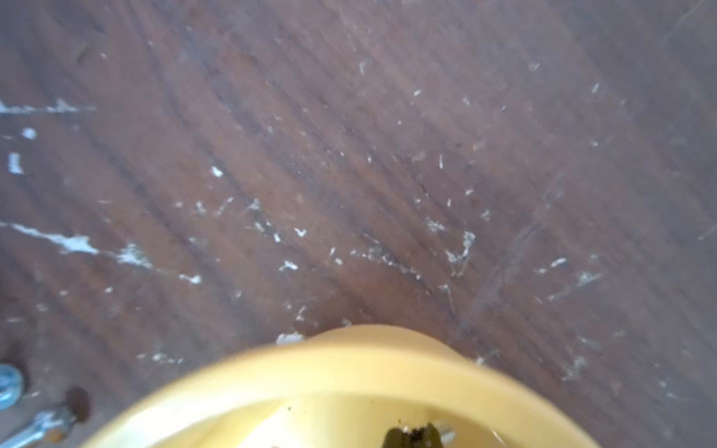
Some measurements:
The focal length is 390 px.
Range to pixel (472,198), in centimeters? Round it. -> 11 centimeters
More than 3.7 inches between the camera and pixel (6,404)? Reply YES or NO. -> YES
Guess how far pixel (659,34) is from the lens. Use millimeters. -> 106 millimeters
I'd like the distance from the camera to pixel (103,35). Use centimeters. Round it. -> 12 centimeters
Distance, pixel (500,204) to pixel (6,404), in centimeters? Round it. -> 15 centimeters
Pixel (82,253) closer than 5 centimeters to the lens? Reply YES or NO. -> NO
